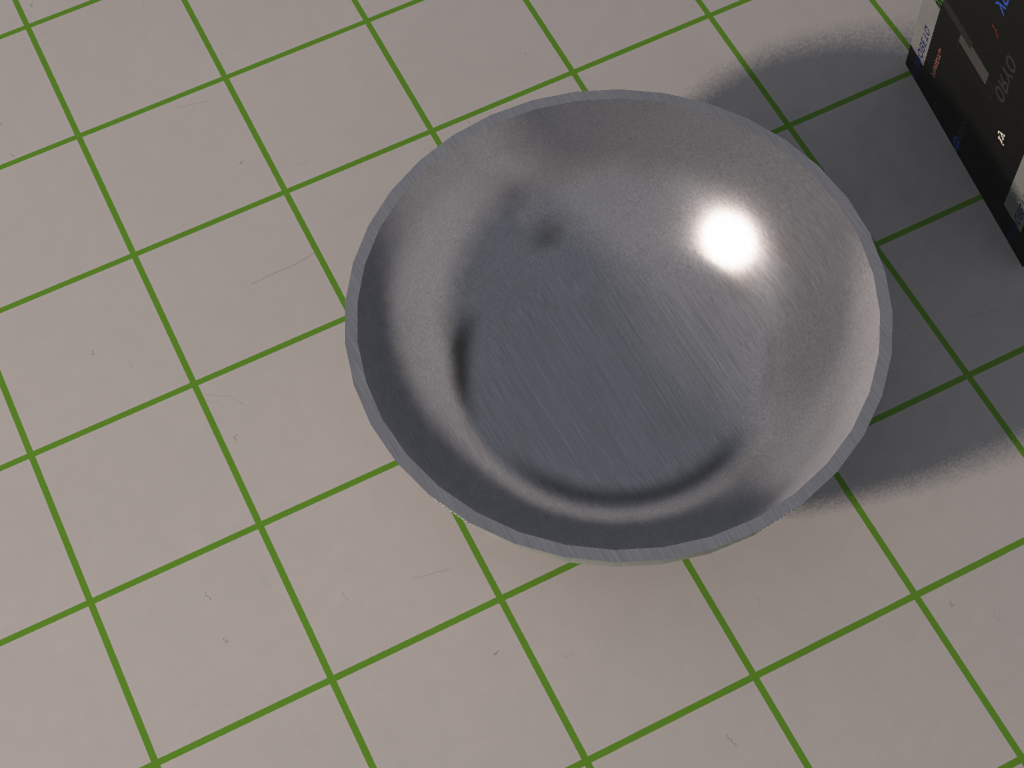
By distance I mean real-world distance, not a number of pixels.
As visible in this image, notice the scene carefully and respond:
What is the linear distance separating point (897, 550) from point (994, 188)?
10.8 centimetres

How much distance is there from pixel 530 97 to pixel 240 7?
0.094m

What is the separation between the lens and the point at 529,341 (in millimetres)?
452

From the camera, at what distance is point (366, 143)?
0.489 meters

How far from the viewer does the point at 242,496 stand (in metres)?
0.438

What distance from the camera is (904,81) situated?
49.5 cm

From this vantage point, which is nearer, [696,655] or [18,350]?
[696,655]

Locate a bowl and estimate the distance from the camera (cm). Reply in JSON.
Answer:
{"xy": [618, 327], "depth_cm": 45.4}

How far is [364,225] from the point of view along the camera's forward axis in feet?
1.562

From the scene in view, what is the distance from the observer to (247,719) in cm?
41.0

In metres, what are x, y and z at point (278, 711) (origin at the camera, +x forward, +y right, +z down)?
(0.411, -0.056, 0.079)

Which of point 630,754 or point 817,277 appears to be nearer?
point 630,754

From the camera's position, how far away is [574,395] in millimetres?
444

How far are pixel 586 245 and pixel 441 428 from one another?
6.9cm

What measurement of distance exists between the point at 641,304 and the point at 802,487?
88 millimetres

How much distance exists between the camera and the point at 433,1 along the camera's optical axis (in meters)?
0.513

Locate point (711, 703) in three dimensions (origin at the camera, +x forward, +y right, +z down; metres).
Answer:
(0.409, 0.048, 0.077)
